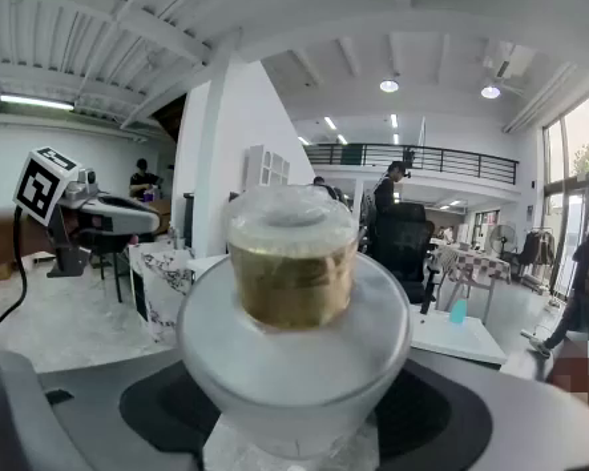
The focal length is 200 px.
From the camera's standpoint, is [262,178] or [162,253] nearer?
[162,253]

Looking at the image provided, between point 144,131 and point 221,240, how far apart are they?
3826mm

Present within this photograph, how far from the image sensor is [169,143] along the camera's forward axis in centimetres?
447.7

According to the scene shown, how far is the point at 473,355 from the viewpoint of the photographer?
57.7 cm

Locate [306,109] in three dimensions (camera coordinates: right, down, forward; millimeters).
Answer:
(427, -4713, 6880)

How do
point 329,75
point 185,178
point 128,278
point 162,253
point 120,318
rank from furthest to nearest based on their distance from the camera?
point 329,75, point 128,278, point 185,178, point 120,318, point 162,253

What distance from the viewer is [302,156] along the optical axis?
15.603 ft

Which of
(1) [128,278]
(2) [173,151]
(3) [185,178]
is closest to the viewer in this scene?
(3) [185,178]

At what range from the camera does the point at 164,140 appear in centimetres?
432.8

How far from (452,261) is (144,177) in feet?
16.387

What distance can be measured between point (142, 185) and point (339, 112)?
6.495 meters

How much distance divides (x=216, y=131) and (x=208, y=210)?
2.297ft

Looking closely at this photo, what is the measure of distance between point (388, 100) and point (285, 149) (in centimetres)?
479.8

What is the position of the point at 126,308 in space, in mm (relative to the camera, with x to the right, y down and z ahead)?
(-2009, 840, 1914)

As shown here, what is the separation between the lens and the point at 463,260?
1770 mm

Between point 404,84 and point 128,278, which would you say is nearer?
point 128,278

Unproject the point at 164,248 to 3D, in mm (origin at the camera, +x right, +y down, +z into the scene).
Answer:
(-1188, 105, 1651)

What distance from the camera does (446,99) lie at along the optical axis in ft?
16.386

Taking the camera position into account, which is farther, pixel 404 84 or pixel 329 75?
pixel 329 75

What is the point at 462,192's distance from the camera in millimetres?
5249

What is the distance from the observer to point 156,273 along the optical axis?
4.892 ft

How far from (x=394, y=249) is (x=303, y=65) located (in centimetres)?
669.6

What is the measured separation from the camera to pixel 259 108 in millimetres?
3243
